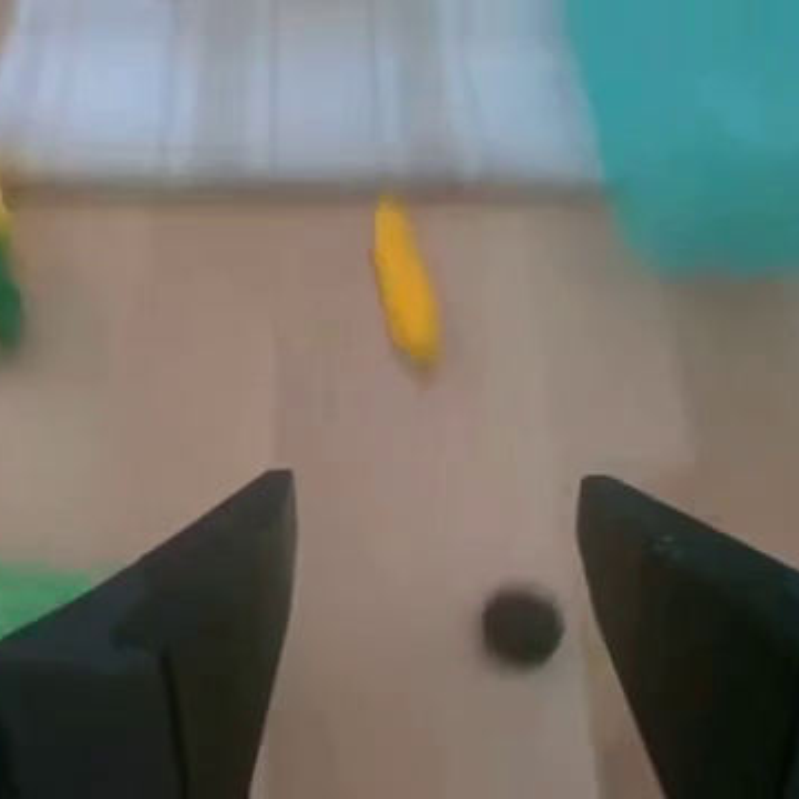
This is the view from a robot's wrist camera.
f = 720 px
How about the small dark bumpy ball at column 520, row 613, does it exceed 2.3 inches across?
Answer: No.
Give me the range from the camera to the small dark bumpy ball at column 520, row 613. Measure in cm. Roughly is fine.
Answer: About 22 centimeters.
